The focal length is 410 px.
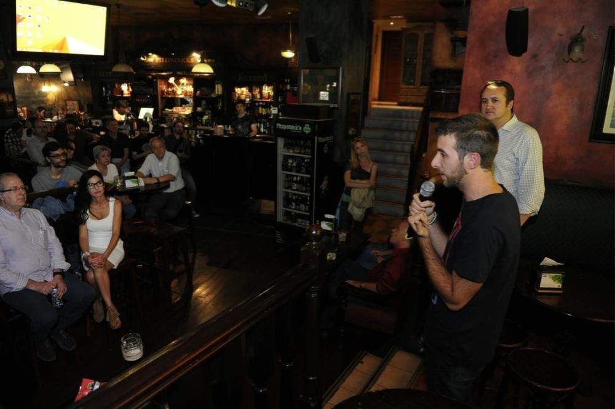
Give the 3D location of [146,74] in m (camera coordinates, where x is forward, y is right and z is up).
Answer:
(11.98, -4.66, 3.75)

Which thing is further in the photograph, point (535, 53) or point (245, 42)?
point (245, 42)

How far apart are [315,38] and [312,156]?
2344 millimetres

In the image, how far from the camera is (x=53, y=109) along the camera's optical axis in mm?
13305

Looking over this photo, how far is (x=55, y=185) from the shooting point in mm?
4625

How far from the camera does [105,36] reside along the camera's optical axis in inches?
228

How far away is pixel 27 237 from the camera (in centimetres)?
327

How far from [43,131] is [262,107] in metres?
5.49

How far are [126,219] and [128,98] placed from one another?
9.69 metres

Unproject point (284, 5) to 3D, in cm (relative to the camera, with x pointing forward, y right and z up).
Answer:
(812, -45, 390)

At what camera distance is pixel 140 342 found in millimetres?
2322

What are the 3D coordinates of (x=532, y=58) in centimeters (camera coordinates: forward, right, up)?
(370, 201, 131)

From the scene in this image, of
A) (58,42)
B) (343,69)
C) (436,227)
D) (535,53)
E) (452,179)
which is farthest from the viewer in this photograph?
(343,69)

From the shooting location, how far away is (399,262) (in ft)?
10.8

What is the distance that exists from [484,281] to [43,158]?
6.86m

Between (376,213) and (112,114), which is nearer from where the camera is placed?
(376,213)

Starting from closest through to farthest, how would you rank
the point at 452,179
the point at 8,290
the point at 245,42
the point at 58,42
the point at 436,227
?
1. the point at 452,179
2. the point at 436,227
3. the point at 8,290
4. the point at 58,42
5. the point at 245,42

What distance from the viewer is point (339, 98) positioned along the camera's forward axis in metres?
7.02

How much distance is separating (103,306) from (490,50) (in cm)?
435

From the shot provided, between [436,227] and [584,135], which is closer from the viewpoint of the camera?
[436,227]

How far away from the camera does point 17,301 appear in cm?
310

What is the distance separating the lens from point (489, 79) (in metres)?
3.94

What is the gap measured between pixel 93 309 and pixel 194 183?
3.46 m
